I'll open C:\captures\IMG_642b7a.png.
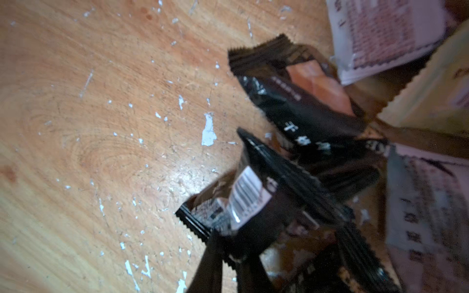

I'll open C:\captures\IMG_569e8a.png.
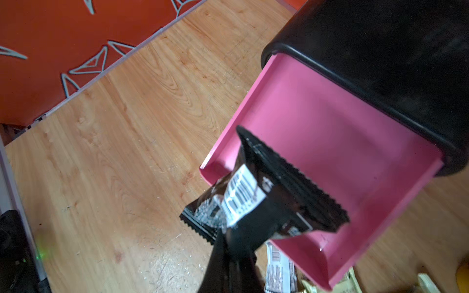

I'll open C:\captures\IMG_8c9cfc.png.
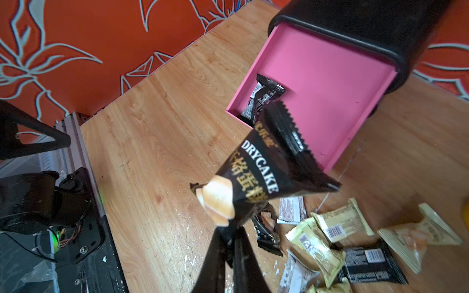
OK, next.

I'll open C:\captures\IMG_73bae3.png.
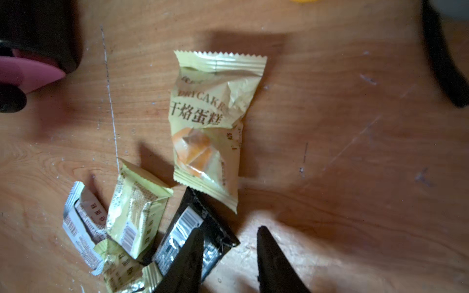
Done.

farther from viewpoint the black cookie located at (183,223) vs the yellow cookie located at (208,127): the black cookie
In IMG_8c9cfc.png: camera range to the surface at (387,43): 0.188 metres
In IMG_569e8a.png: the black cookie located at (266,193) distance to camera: 0.065 metres
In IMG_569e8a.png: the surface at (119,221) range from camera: 0.300 metres
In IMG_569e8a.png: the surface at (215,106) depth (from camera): 0.350 metres
